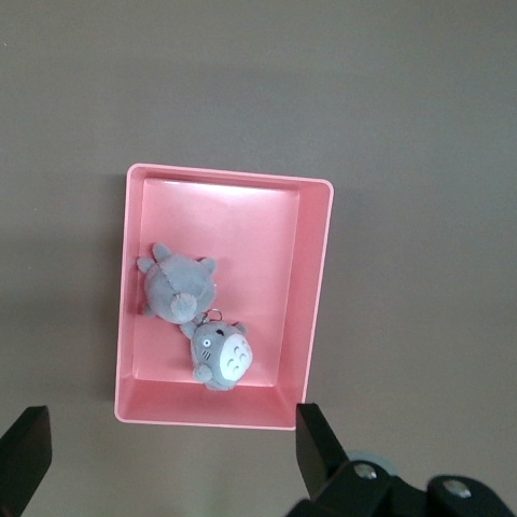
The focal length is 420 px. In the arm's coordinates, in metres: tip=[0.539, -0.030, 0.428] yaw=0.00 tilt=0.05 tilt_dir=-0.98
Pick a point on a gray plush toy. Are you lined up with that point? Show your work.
Gray plush toy: pixel (180, 284)
Going straight down, the gripper lands at: (181, 259)
Offset right in the image ≈ -0.001 m
Offset up in the image ≈ -0.029 m
Image right, in the arm's axes = (cos(yaw), sin(yaw)) = (cos(0.00), sin(0.00)) = (1.000, 0.000)
Image up, in the arm's axes = (-sin(yaw), cos(yaw)) = (0.000, 1.000)
Move = offset right * image right + offset up * image up = -0.001 * (1.000, 0.000) + (-0.029) * (0.000, 1.000) = (-0.001, -0.029) m
New position = tip + move = (0.539, -0.030) + (-0.001, -0.029) = (0.538, -0.059) m
Length of the move = sqrt((-0.001)^2 + (-0.029)^2) = 0.029 m
Lined up (within 0.02 m)? 0.029 >= 0.02, so no
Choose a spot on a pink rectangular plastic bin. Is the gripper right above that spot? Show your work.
Pink rectangular plastic bin: pixel (261, 225)
Going straight down, the gripper lands at: (181, 259)
Offset right in the image ≈ 0.113 m
Offset up in the image ≈ 0.039 m
Image right, in the arm's axes = (cos(yaw), sin(yaw)) = (cos(0.00), sin(0.00)) = (1.000, 0.000)
Image up, in the arm's axes = (-sin(yaw), cos(yaw)) = (0.000, 1.000)
Move = offset right * image right + offset up * image up = 0.113 * (1.000, 0.000) + 0.039 * (0.000, 1.000) = (0.113, 0.039) m
New position = tip + move = (0.539, -0.030) + (0.113, 0.039) = (0.652, 0.009) m
Length of the move = sqrt(0.113^2 + 0.039^2) = 0.120 m
Lined up (within 0.02 m)? 0.120 >= 0.02, so no
